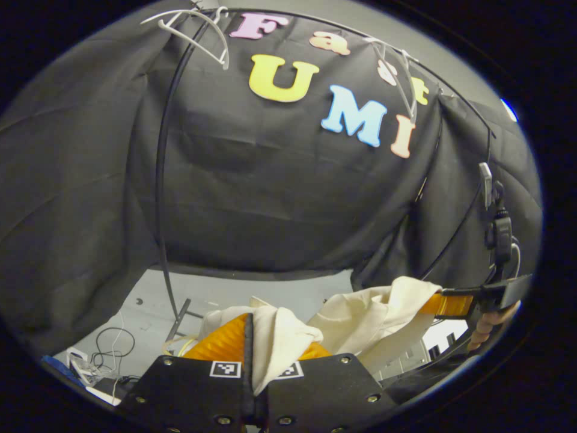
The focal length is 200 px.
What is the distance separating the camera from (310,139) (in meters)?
0.875

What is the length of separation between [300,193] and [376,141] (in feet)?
1.847

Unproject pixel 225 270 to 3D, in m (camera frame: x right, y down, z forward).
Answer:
(-0.417, 0.420, 1.194)

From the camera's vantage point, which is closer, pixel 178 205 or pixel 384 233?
pixel 178 205

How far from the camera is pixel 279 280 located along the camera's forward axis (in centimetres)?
128.3

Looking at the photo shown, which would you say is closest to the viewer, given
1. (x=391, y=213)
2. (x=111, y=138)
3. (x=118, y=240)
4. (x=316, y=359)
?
(x=316, y=359)

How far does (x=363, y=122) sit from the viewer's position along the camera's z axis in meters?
0.868

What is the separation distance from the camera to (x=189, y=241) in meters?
1.003

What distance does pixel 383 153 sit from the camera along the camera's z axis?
97.1cm

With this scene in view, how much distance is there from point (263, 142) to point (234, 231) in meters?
0.566

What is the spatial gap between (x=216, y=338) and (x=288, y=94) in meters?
1.013

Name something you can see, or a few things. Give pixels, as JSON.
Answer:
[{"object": "cream garment", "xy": [370, 319]}]

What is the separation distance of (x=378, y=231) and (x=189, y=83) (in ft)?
4.711

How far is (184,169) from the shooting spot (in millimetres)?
802

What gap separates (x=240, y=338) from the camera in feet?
0.297

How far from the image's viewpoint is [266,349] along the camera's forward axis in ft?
0.263

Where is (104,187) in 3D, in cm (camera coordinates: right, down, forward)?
(-82.6, -15.8, 56.3)
